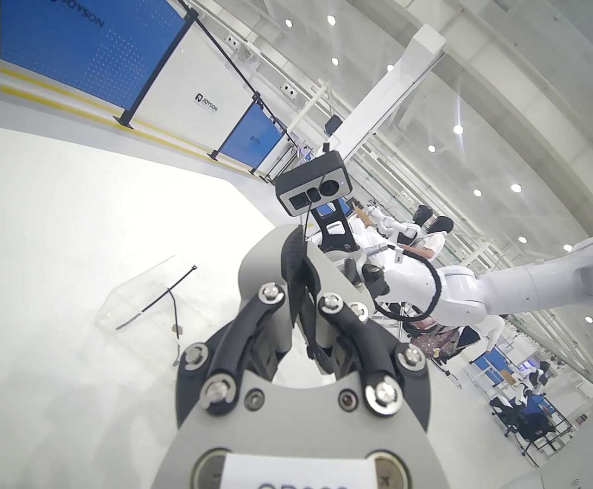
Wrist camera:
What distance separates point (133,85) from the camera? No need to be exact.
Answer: 1.8 m
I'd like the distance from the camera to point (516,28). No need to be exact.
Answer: 2.6 m
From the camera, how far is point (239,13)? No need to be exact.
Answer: 4.2 m
